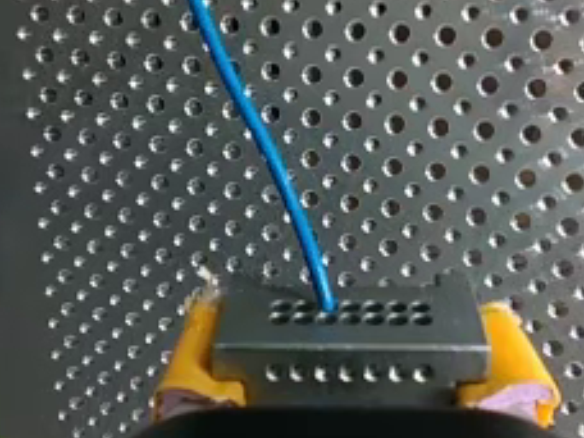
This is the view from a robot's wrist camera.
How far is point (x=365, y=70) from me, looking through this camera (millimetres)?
That's 336 millimetres.
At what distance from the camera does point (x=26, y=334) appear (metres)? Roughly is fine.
Somewhere near 0.44 metres.
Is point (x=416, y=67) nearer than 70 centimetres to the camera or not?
yes
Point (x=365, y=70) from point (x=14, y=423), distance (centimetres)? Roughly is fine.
It's about 30 centimetres.
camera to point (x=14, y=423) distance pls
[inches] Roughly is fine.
Looks like 18 inches.
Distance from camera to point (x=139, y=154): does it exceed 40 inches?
no
